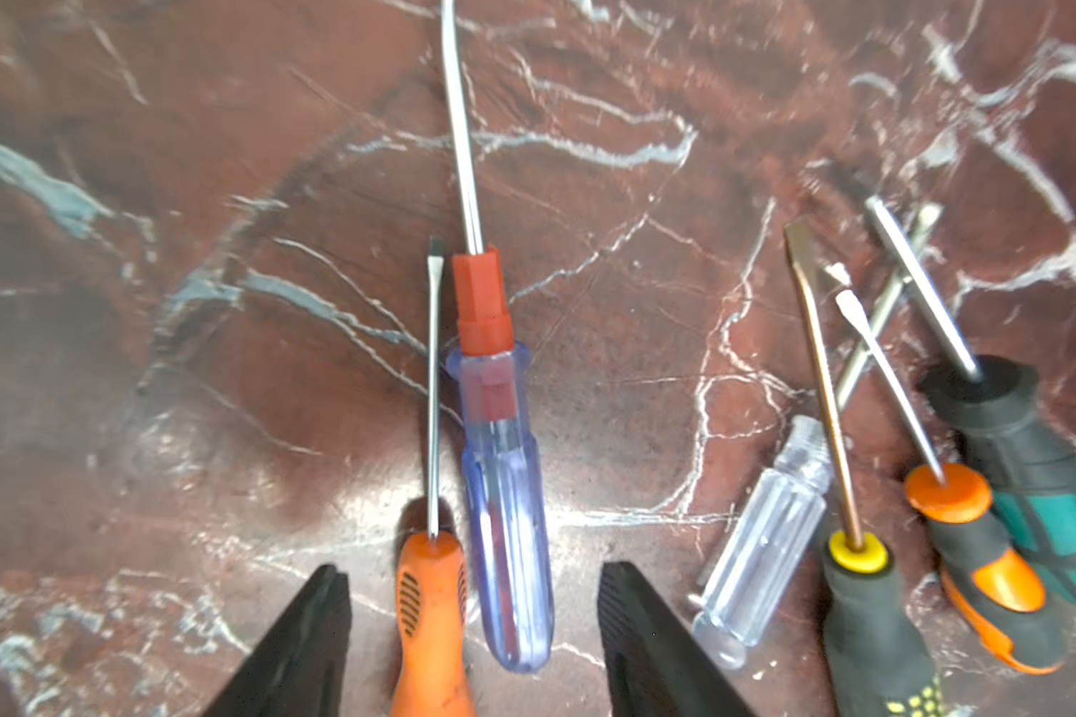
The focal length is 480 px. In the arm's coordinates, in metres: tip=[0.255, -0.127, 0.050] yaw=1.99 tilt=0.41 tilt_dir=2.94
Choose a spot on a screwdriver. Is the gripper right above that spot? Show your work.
Screwdriver: pixel (500, 462)
Going straight down, the gripper lands at: (439, 487)
Offset right in the picture ≈ 0.014 m
Offset up in the picture ≈ 0.009 m
Picture right, in the arm's axes = (cos(yaw), sin(yaw)) = (cos(1.99), sin(1.99)) = (-0.407, 0.913)
Picture up, in the arm's axes = (-sin(yaw), cos(yaw)) = (-0.913, -0.407)
Move = offset right × picture right + offset up × picture up = 0.014 × (-0.407, 0.913) + 0.009 × (-0.913, -0.407) = (-0.014, 0.009) m
Goal = tip + move = (0.255, -0.127) + (-0.014, 0.009) = (0.241, -0.118) m
Length of the move = √((-0.014)² + 0.009²) = 0.017 m
Lined up (within 0.02 m)? 0.017 < 0.02, so yes
